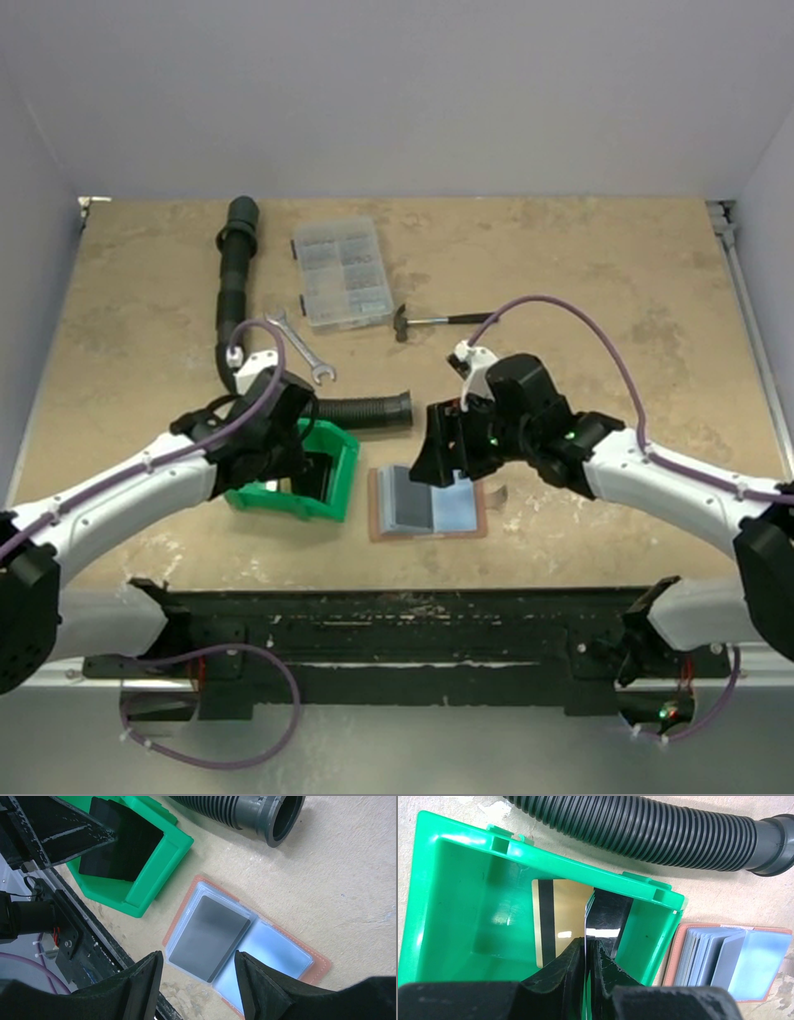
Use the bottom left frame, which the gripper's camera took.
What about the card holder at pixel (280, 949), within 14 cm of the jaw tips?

Yes.

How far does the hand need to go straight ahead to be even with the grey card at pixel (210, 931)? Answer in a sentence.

Along the gripper's pointing direction, the grey card at pixel (210, 931) lies ahead of the fingertips by 4.5 cm.

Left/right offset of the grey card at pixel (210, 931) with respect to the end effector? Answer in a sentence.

Measured sideways from the fingers, the position of the grey card at pixel (210, 931) is 1.0 cm to the right.

